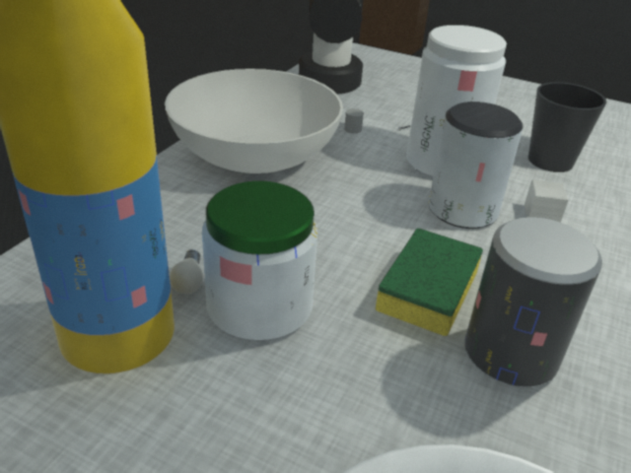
(1) Which is closer to the camera if you compare the surface at 143,94 and the surface at 392,98?
1) the surface at 143,94 2) the surface at 392,98
Solution: 1
(2) What's the range from the camera to the cup at 562,124?
1) 330 mm 2) 700 mm 3) 3149 mm 4) 1484 mm
Solution: 2
(3) Determine the additional camera distance of the jar at 451,82 over the sponge at 429,281.
1) 267 mm 2) 122 mm 3) 585 mm
Solution: 2
(4) Tell me the distance from the viewpoint to the surface at 442,456.
1) 391 mm 2) 217 mm
Solution: 1
(5) Say the depth of the surface at 557,284.
1) 405 mm 2) 1144 mm 3) 681 mm
Solution: 1
